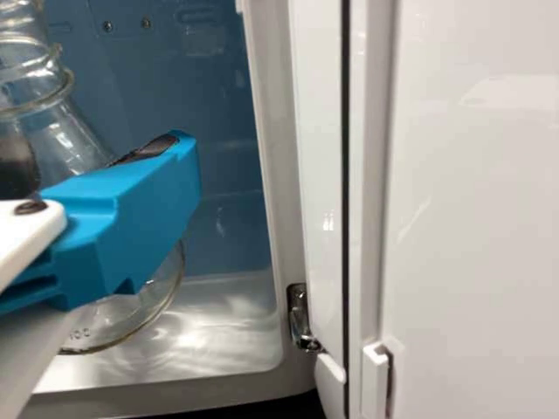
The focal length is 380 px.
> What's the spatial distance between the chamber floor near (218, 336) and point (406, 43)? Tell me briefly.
They're about 7.1 in apart.
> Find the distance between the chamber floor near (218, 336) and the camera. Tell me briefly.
Somewhere near 8.5 in.
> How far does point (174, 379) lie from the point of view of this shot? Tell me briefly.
Approximately 7.6 in.
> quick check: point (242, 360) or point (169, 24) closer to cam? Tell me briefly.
Going with point (242, 360).
